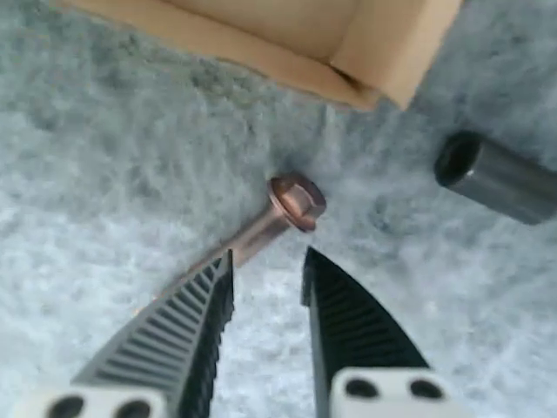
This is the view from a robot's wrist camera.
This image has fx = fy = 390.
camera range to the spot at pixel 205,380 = 9cm
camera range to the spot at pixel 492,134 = 13cm
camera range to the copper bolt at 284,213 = 13cm
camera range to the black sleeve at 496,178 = 12cm
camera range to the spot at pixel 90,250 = 14cm
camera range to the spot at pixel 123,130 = 12cm
